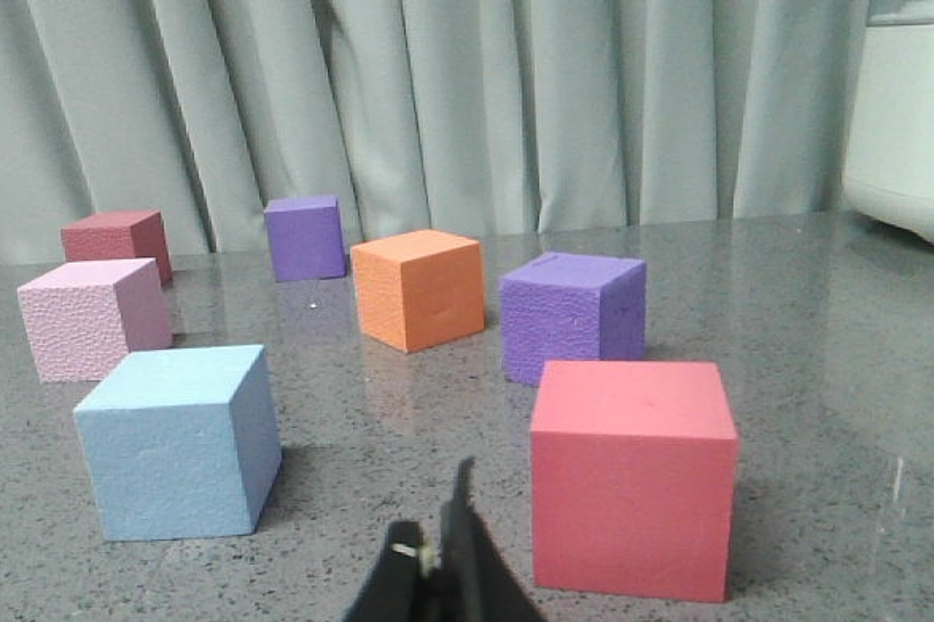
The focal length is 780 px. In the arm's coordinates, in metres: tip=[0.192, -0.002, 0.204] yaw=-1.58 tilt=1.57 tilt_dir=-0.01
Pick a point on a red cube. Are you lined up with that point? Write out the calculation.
Red cube: pixel (634, 474)
Going straight down, the gripper lands: below the image
Offset right in the image ≈ 0.055 m
Offset up in the image ≈ 0.118 m
Image right, in the arm's axes = (cos(yaw), sin(yaw)) = (cos(-1.58), sin(-1.58)) = (-0.009, -1.000)
Image up, in the arm's axes = (-sin(yaw), cos(yaw)) = (1.000, -0.009)
Move = offset right × image right + offset up × image up = 0.055 × (-0.009, -1.000) + 0.118 × (1.000, -0.009) = (0.118, -0.056) m
Goal = tip + move = (0.192, -0.002) + (0.118, -0.056) = (0.310, -0.058) m
Length of the move = √(0.118² + (-0.056)²) = 0.131 m
Lined up (within 0.02 m)? 0.131 ≥ 0.02, so no
